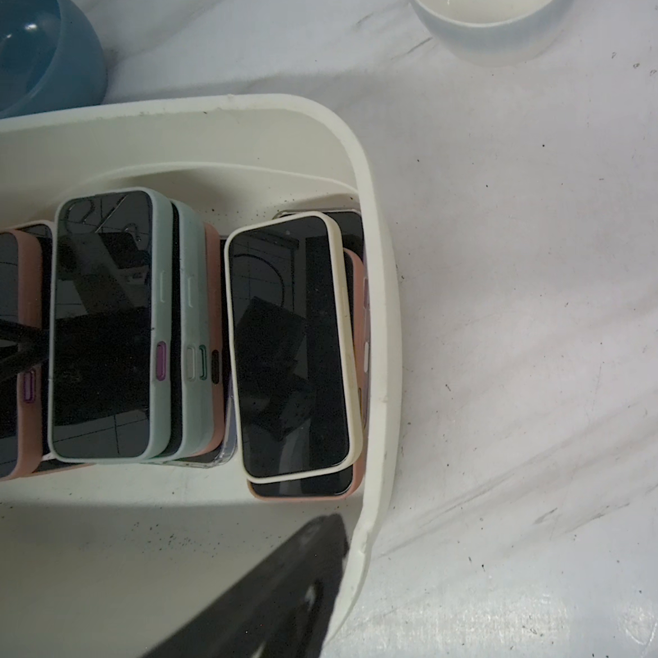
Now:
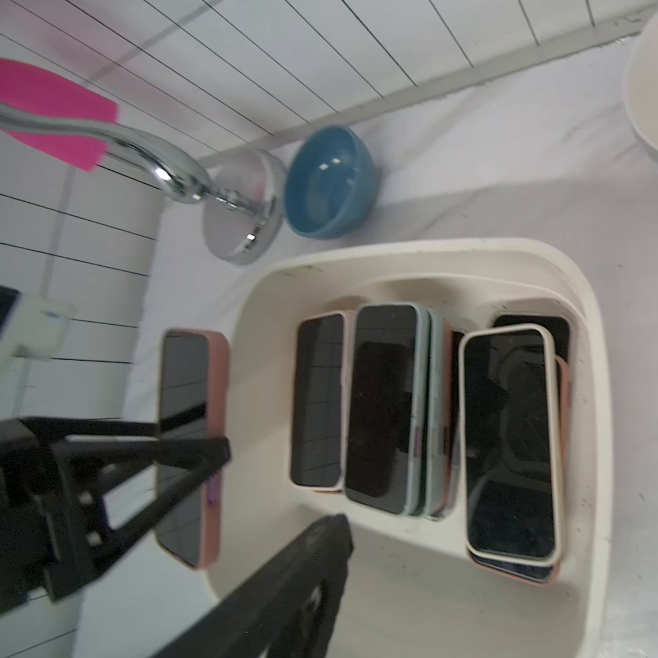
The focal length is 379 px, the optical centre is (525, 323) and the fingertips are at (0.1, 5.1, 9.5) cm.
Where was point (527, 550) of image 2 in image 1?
[318, 460]
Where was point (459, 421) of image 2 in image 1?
[229, 339]
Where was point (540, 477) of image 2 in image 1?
[330, 378]
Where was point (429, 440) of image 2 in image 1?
[182, 360]
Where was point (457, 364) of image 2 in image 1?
[223, 274]
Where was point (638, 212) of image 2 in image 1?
[434, 105]
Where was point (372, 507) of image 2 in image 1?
[102, 460]
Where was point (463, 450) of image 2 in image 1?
[236, 377]
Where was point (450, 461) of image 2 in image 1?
[225, 393]
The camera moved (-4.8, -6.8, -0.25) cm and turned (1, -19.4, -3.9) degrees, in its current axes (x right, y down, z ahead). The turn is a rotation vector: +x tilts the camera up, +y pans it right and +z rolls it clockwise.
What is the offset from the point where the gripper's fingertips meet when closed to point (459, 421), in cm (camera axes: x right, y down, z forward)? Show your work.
Match in image 1: (229, 339)
Lens distortion: small
With the camera's turn undone = (229, 339) rotated by (-1, 19.4, 3.9) degrees = (397, 330)
Parallax in y = 330 - 421 = -91 px
Pixels from centre = 330 - 323 = 7 px
Depth = (focal length · move down - pixels from centre · move ahead) / parallax = (379 · (-6.8) - 7 · (-0.25)) / (-91) = (-2577.2 - (-1.75)) / (-91) = -2575.45 / (-91) = 28.3 cm
Right of the camera ≈ -4.9 cm
Down from the camera ≈ 6.9 cm
From the fingertips = (right, down, depth) - fingertips = (-4.9, 6.9, 28.3) - (0.1, 5.1, 9.5) = (-5.0, 1.8, 18.8) cm
Would the fingertips close on that exact spot? no
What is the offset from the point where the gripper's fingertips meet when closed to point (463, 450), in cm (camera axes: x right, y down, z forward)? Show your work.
Match in image 1: (236, 377)
Lens distortion: small
With the camera's turn undone = (236, 377) rotated by (-1, 19.4, 3.9) degrees = (399, 362)
Parallax in y = 362 - 450 = -88 px
Pixels from centre = 362 - 323 = 39 px
Depth = (focal length · move down - pixels from centre · move ahead) / parallax = (379 · (-6.8) - 39 · (-0.25)) / (-88) = (-2577.2 - (-9.75)) / (-88) = -2567.45 / (-88) = 29.2 cm
Right of the camera ≈ -4.8 cm
Down from the camera ≈ 9.2 cm
From the fingertips = (right, down, depth) - fingertips = (-4.8, 9.2, 29.2) - (0.1, 5.1, 9.5) = (-4.9, 4.1, 19.7) cm
Would the fingertips close on that exact spot? no
